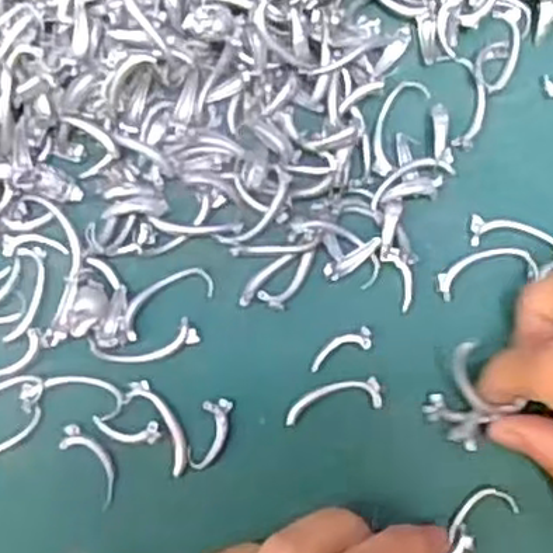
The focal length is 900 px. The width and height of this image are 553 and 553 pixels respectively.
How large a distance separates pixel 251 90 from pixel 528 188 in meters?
0.094

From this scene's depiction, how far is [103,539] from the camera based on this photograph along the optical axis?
27.1cm

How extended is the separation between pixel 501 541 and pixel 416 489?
1.19 inches

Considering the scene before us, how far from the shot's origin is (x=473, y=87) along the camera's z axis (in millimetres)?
287

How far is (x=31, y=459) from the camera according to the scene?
271mm

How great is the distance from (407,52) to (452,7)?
20mm

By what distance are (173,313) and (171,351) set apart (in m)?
0.012

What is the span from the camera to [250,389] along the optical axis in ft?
0.905

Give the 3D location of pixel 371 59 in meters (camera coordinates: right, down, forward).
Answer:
(0.031, -0.070, 0.287)

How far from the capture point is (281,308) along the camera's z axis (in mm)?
278

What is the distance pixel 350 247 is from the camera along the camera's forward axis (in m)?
0.282

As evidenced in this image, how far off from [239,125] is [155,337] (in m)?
0.071

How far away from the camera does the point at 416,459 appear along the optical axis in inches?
10.76

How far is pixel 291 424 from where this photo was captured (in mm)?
274

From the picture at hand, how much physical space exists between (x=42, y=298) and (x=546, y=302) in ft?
0.491

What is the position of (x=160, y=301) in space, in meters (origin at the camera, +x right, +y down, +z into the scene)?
(-0.035, 0.007, 0.278)

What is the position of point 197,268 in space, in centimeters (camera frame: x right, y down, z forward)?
(-2.4, -0.3, 27.9)

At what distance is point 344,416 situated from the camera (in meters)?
0.275
